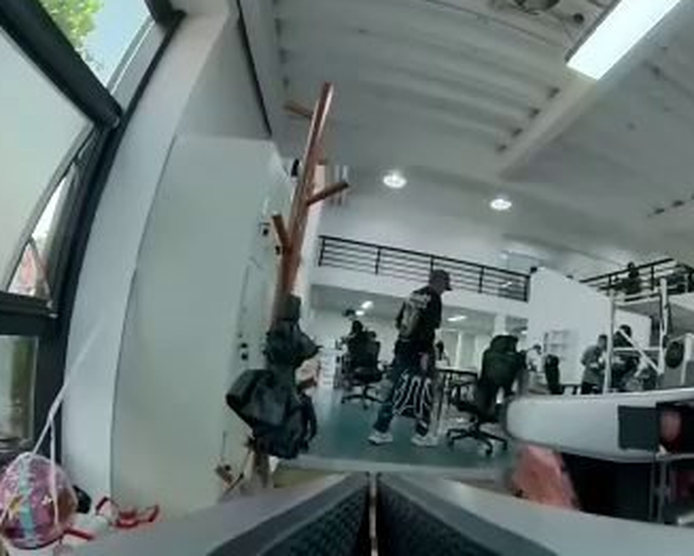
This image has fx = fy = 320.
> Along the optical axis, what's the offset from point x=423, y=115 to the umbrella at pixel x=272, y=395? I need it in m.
-1.82
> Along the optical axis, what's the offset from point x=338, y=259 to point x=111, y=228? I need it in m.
-3.75
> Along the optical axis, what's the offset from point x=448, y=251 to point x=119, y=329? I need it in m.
-3.87
